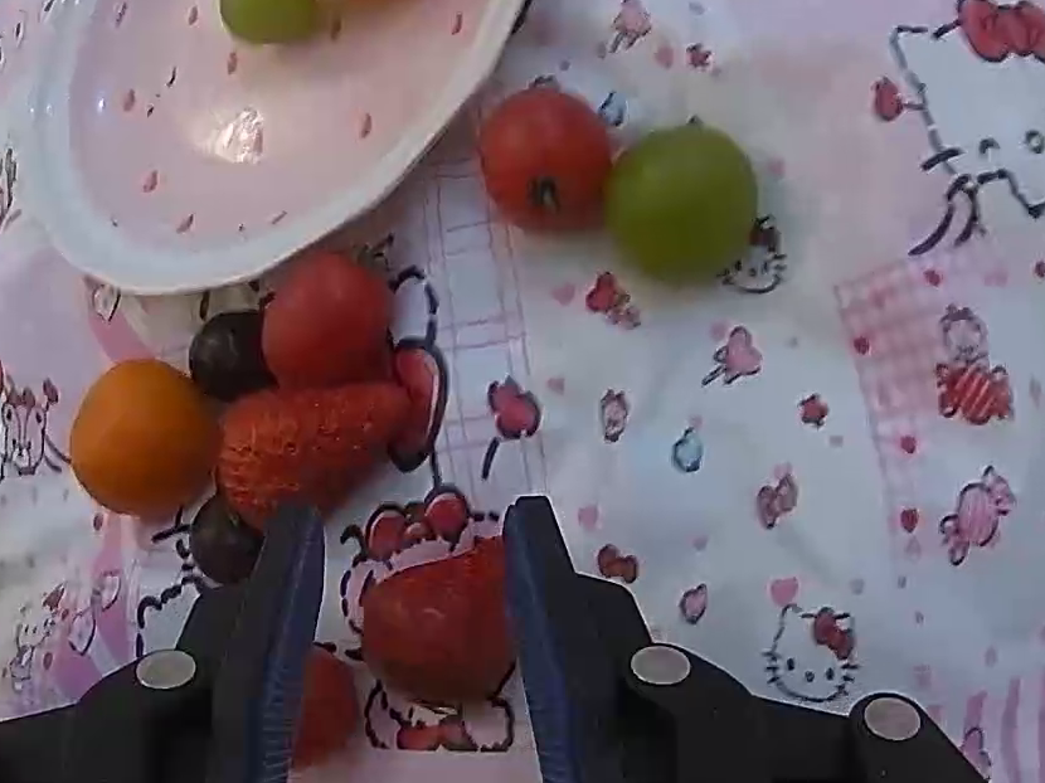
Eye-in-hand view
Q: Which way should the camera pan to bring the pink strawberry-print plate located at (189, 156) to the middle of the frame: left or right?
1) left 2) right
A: 1
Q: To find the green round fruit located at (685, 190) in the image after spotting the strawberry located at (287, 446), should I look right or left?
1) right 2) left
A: 1
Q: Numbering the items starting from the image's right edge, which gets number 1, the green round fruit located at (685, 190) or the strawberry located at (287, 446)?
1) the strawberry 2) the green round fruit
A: 2
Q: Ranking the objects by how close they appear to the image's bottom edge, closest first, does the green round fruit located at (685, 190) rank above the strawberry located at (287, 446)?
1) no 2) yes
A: 1
